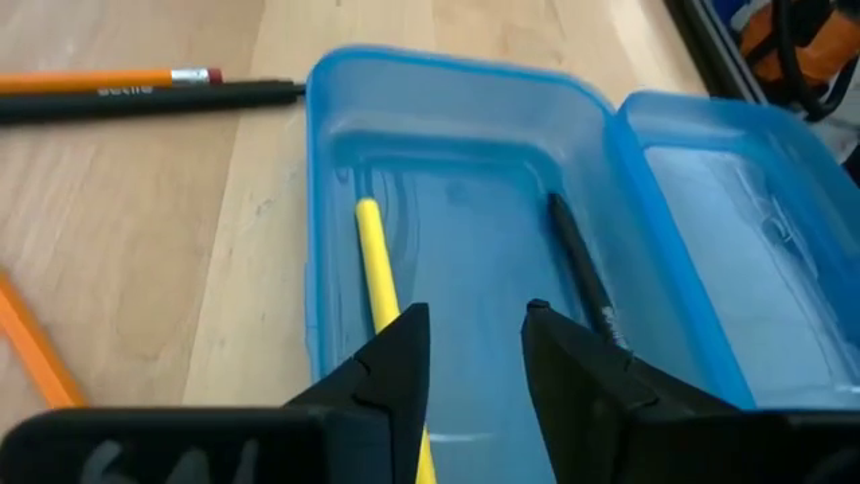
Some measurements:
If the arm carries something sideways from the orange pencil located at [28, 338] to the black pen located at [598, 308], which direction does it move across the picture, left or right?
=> right
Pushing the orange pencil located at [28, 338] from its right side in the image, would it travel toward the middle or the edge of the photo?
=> the edge
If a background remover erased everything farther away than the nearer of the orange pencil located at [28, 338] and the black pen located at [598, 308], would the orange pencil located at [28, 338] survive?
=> yes
